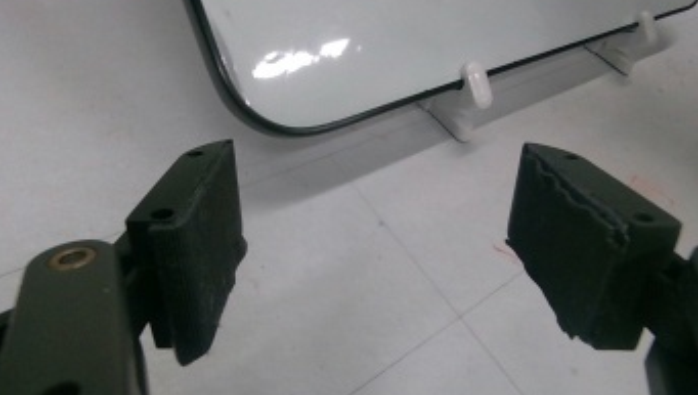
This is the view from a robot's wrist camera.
[INFO] further back: the whiteboard located at (428, 21) or the surface at (74, 187): whiteboard located at (428, 21)
[INFO] the surface at (230, 322) depth from viewpoint (inches): 5.9
[INFO] depth margin the surface at (355, 62) over the surface at (381, 385) (inches): 1.3
[INFO] measured distance the surface at (467, 324) to the whiteboard located at (428, 21) (inches): 5.1
[INFO] depth at the surface at (168, 148) (inches): 7.4
